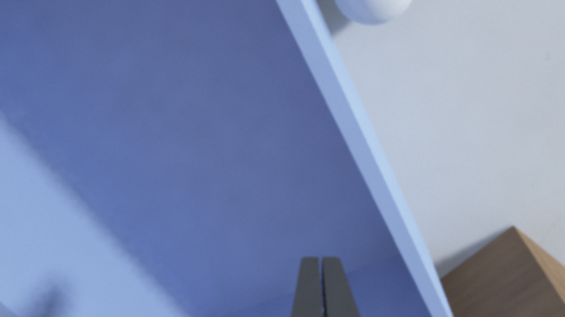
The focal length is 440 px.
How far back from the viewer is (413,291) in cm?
25.7

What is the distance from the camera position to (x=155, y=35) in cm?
21.4

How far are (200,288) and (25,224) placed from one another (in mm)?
120

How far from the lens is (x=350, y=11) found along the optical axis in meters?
0.182

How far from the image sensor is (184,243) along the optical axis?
0.927 feet

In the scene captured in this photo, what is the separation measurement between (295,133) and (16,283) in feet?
0.486

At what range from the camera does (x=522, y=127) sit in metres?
0.239

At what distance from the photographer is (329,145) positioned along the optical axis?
24.4cm

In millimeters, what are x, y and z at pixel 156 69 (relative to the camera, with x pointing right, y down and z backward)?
(-62, -44, -223)

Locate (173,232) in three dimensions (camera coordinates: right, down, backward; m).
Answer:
(-0.067, 0.045, -0.278)

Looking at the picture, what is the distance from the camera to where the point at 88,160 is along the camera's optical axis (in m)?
0.252

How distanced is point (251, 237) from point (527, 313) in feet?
0.531

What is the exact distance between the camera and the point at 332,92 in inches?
5.62

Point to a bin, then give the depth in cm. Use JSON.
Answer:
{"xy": [149, 152], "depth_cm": 24.8}
